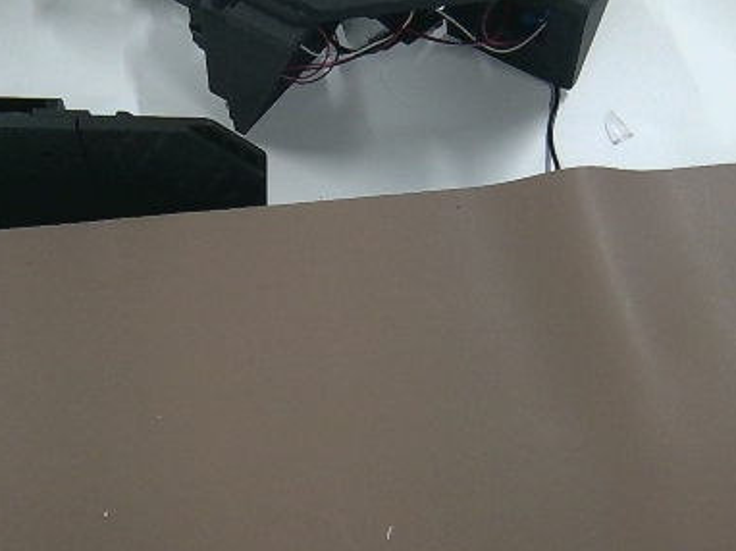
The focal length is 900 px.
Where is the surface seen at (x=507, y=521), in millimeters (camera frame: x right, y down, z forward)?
(72, 127, 466)

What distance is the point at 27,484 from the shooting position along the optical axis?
44.9 centimetres

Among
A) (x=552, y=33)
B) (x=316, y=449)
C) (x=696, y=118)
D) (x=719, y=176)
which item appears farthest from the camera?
(x=696, y=118)

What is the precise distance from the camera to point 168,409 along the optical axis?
475mm

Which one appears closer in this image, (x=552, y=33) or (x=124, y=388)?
(x=124, y=388)

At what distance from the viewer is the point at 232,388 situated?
485 millimetres

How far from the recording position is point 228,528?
449mm

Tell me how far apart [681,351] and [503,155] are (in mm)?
235

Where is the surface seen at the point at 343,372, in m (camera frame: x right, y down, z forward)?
(-0.013, 0.054, 0.495)

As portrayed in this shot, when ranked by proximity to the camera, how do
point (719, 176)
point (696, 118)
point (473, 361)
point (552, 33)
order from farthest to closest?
point (696, 118), point (552, 33), point (719, 176), point (473, 361)

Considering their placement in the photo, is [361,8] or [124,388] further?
[361,8]

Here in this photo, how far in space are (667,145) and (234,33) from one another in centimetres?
34.6

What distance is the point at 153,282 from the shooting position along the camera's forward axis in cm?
50.9

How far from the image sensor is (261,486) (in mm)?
461

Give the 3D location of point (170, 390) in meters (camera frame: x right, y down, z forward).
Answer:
(-0.108, 0.063, 0.481)

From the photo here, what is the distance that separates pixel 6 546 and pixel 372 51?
474 millimetres

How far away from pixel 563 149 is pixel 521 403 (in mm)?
276

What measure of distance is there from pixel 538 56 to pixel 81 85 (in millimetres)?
353

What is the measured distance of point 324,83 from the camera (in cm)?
71.4

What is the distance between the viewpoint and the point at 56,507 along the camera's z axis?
0.445m

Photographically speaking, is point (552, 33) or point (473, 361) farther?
point (552, 33)

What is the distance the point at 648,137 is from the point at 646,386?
0.276 m

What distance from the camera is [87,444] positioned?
46.2cm
